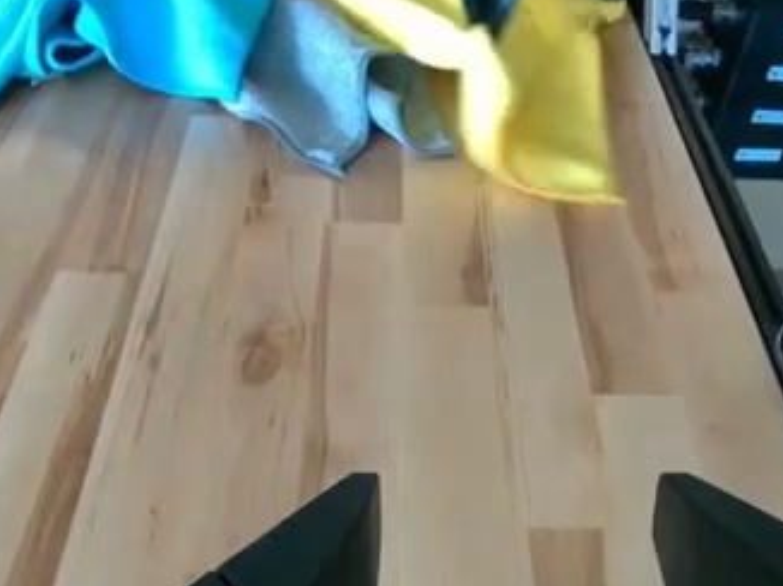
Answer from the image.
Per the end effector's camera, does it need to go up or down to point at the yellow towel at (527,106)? up
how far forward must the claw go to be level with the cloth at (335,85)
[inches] 16.3
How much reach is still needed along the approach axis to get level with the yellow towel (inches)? 16.5
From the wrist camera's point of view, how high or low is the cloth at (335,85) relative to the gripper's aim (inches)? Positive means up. +2.4
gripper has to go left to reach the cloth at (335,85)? Yes.
